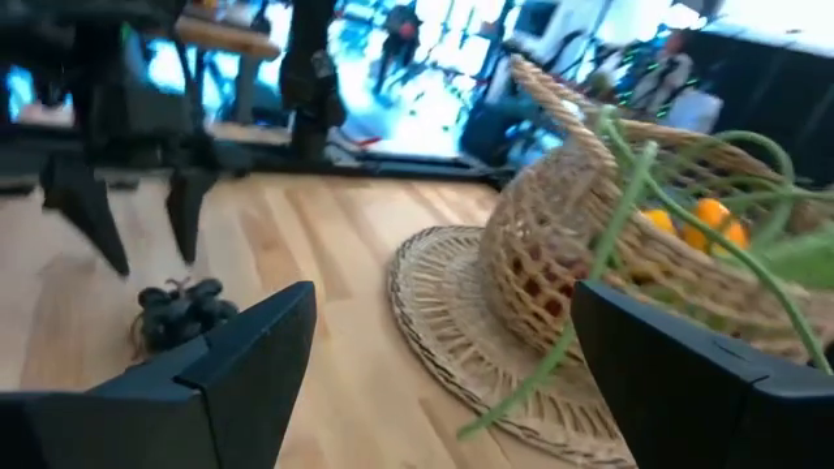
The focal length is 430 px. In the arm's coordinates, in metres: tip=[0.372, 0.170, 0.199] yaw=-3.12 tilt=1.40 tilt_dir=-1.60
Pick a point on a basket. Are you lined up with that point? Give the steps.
Basket: at (613, 261)
Spot straight below the gripper: below the picture
Error right in the picture ≈ 0.159 m
Error up in the picture ≈ 0.179 m
Picture right, in the arm's axes = (cos(yaw), sin(yaw)) = (cos(-3.12), sin(-3.12)) = (-1.000, -0.022)
Picture up, in the arm's axes = (-sin(yaw), cos(yaw)) = (0.022, -1.000)
Move = error right × picture right + error up × picture up = 0.159 × (-1.000, -0.022) + 0.179 × (0.022, -1.000) = (-0.155, -0.182) m
New position = tip + move = (0.372, 0.170) + (-0.155, -0.182) = (0.217, -0.012) m
Distance to move = √((-0.155)² + (-0.182)²) = 0.239 m
Lined up (within 0.02 m)? 0.239 ≥ 0.02, so no
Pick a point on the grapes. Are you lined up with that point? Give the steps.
Grapes: at (183, 309)
Spot straight below the gripper: below the picture
Error right in the picture ≈ -0.140 m
Error up in the picture ≈ 0.149 m
Picture right, in the arm's axes = (cos(yaw), sin(yaw)) = (cos(-3.12), sin(-3.12)) = (-1.000, -0.022)
Picture up, in the arm's axes = (-sin(yaw), cos(yaw)) = (0.022, -1.000)
Move = error right × picture right + error up × picture up = -0.140 × (-1.000, -0.022) + 0.149 × (0.022, -1.000) = (0.143, -0.146) m
New position = tip + move = (0.372, 0.170) + (0.143, -0.146) = (0.515, 0.024) m
Distance to move = √(0.143² + (-0.146)²) = 0.204 m
Lined up (within 0.02 m)? 0.204 ≥ 0.02, so no
